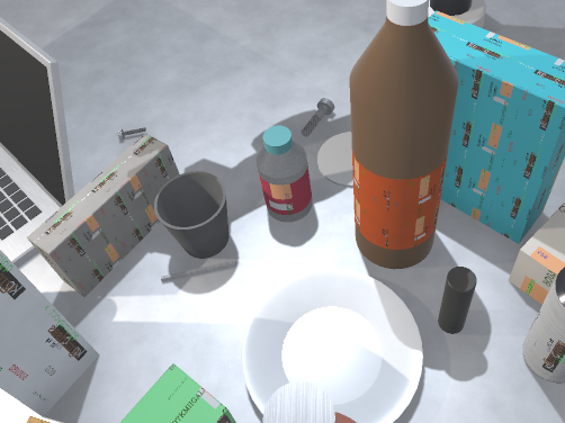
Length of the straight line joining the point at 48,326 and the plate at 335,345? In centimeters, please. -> 26.6cm
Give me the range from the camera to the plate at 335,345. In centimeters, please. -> 56.8cm
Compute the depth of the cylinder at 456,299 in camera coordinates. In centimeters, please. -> 50.6cm
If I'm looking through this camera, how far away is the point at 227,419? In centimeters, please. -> 48.7cm
